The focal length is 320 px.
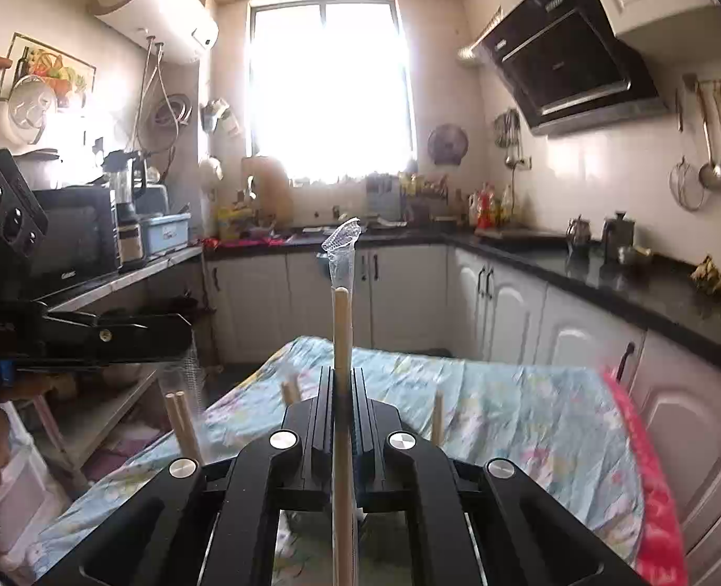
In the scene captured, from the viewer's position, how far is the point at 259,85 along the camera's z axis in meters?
1.865

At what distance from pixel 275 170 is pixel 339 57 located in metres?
1.000

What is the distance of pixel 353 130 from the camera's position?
2000 millimetres

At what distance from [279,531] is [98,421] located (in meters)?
0.731

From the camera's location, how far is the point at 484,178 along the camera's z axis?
2031 millimetres

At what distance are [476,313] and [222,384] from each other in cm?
124.1

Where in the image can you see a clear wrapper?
(342, 332)

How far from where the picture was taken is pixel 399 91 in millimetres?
1954

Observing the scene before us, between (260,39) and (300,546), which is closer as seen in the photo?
(300,546)

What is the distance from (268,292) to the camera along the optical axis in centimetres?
159.5

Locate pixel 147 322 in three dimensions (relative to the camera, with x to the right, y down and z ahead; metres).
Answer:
(-0.092, 0.013, 0.118)

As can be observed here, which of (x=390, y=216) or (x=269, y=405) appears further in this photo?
(x=390, y=216)

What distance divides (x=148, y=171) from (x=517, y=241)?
1735 millimetres

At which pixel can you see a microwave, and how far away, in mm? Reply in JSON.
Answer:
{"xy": [76, 237], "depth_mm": 581}

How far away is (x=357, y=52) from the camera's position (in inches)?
73.84

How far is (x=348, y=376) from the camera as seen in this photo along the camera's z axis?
4.59 inches

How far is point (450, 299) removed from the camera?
1649mm

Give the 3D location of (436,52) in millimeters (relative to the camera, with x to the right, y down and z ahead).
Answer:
(589, -1772, 1841)

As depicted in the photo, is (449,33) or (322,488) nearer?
(322,488)
